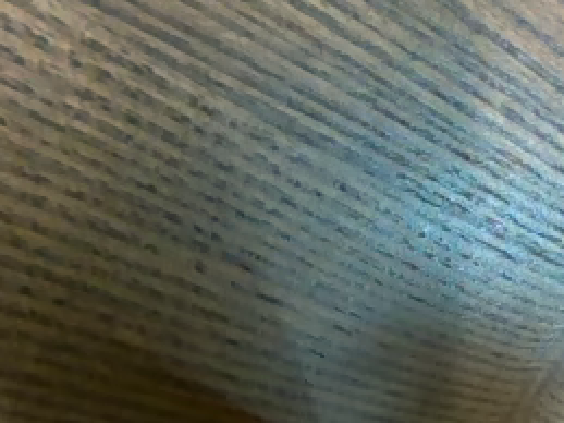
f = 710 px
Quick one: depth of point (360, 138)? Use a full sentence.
Point (360, 138) has a depth from the camera of 8.1 cm.
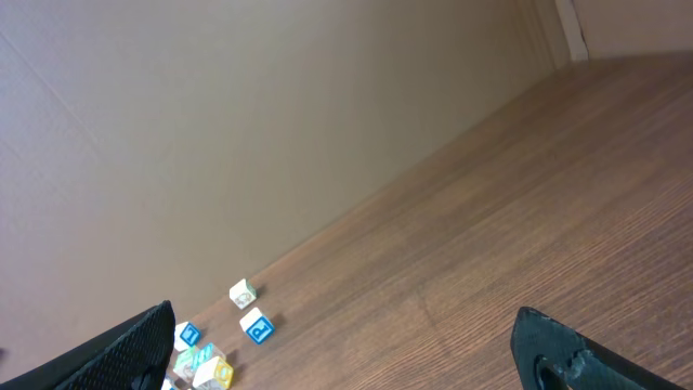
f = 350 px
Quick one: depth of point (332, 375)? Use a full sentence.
Point (332, 375) has a depth from the camera of 34.3 cm.
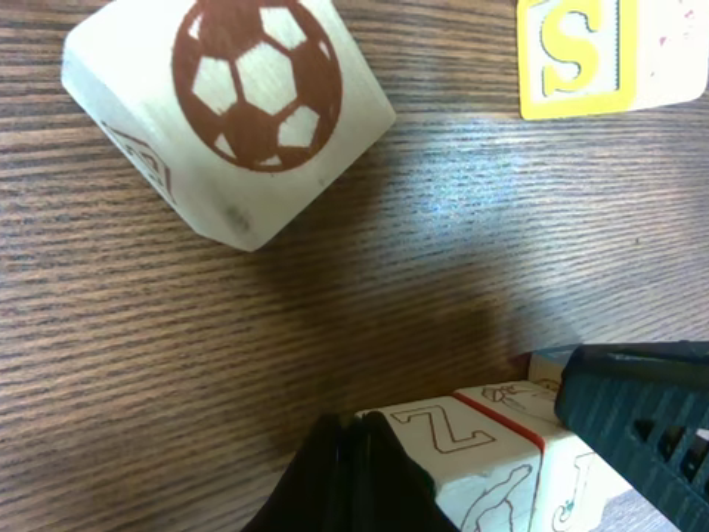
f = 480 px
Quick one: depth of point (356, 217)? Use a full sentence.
Point (356, 217) has a depth from the camera of 10.3 cm.
